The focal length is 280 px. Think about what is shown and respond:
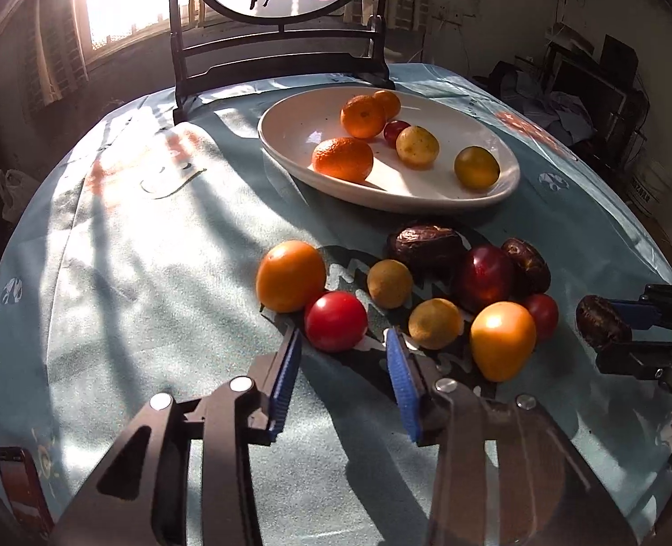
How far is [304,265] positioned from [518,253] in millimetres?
127

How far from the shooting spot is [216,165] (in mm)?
233

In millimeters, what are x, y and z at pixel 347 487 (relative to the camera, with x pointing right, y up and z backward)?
(4, -96, -96)

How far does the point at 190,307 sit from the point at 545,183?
356 millimetres

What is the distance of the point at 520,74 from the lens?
28.51 inches

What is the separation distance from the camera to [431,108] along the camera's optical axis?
297mm

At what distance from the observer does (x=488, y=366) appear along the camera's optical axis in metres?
0.12

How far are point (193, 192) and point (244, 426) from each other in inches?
8.02

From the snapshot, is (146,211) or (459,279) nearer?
(459,279)

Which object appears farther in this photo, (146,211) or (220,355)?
(146,211)

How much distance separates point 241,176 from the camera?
0.22m

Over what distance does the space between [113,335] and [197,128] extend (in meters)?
0.26

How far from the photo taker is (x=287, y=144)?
0.777 ft

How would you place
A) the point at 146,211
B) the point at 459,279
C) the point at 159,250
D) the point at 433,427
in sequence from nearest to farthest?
the point at 433,427 → the point at 459,279 → the point at 159,250 → the point at 146,211

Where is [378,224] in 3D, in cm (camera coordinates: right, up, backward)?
(3.0, 3.4, -19.2)

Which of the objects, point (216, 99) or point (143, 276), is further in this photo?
point (216, 99)

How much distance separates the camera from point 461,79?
483 millimetres

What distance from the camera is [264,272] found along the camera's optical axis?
0.14 meters

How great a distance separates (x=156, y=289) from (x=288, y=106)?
0.764ft

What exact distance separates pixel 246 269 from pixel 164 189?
13.3cm

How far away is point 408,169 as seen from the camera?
22.9cm

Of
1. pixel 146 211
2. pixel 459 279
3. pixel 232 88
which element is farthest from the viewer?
pixel 232 88

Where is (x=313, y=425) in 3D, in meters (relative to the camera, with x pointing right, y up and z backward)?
(-0.011, -0.071, -0.114)
